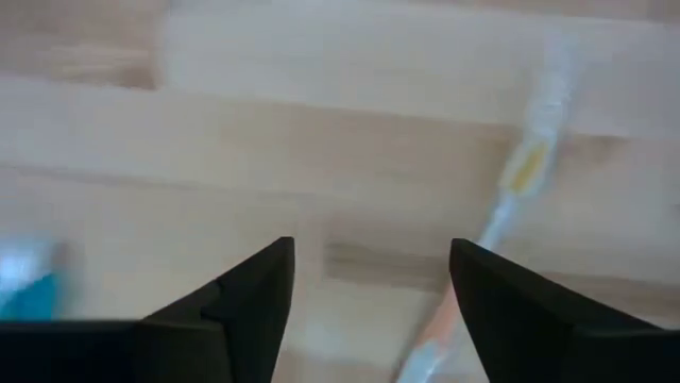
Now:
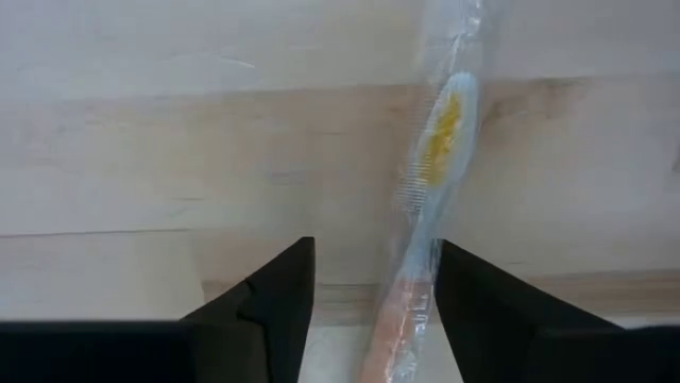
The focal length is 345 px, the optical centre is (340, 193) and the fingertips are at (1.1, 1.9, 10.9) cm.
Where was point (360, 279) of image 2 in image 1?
[439, 253]
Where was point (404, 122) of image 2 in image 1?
[501, 152]
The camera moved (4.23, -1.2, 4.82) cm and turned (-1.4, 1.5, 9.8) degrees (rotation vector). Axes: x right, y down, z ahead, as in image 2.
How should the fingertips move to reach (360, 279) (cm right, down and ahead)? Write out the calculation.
Match in image 1: (439, 253)
Lens distortion: small
Without the rotation = (439, 253) rotated by (1.4, -1.5, -9.8) degrees = (437, 227)
Parallax in x = 437 - 360 = 77 px
Pixels from centre = 437 - 340 = 97 px
Depth = (focal length · move right - pixels from centre · move ahead) / parallax = (345 · 4.23 - 97 · 4.82) / 77 = (1459.35 - 467.54) / 77 = 991.81 / 77 = 12.9 cm
Right of the camera = (x - centre x) · depth / focal length = (360 - 340) · 12.9 / 345 = 0.7 cm
Down from the camera = (y - centre y) · depth / focal length = (279 - 193) · 12.9 / 345 = 3.2 cm
From the fingertips = (right, down, depth) - fingertips = (0.7, 3.2, 12.9) - (1.1, 1.9, 10.9) = (-0.4, 1.3, 2.0) cm
If I closed now, would that point be between the fingertips? no
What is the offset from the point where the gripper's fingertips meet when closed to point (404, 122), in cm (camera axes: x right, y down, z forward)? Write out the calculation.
Match in image 1: (501, 152)
Lens distortion: small
Without the rotation = (501, 152) rotated by (1.4, -1.5, -9.8) degrees = (481, 118)
Parallax in x = 481 - 404 = 77 px
Pixels from centre = 481 - 340 = 141 px
Depth = (focal length · move right - pixels from centre · move ahead) / parallax = (345 · 4.23 - 141 · 4.82) / 77 = (1459.35 - 679.62) / 77 = 779.73 / 77 = 10.1 cm
Right of the camera = (x - centre x) · depth / focal length = (404 - 340) · 10.1 / 345 = 1.9 cm
Down from the camera = (y - centre y) · depth / focal length = (122 - 193) · 10.1 / 345 = -2.1 cm
From the fingertips = (right, down, depth) - fingertips = (1.9, -2.1, 10.1) - (1.1, 1.9, 10.9) = (0.8, -4.0, -0.8) cm
If I closed now, would that point be between the fingertips? no
